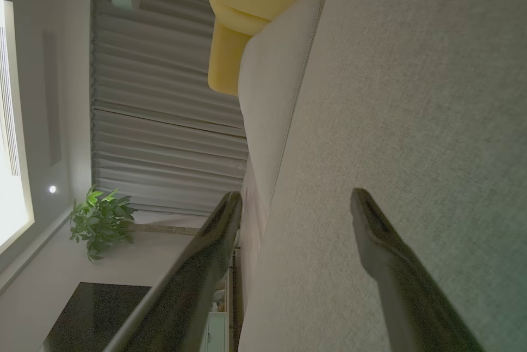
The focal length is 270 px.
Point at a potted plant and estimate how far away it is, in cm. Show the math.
Location: (102, 219)
Edges: (99, 259), (103, 193)
Span in pixels = sqrt((103 - 99)**2 + (259 - 193)**2) = 66 px
True span ~ 79.1 cm
Distance = focal length * true span / span in pixels = 270 * 79.1 / 66 = 323.6 cm
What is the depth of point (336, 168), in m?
0.226
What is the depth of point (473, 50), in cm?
12.3
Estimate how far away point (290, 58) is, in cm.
61.2
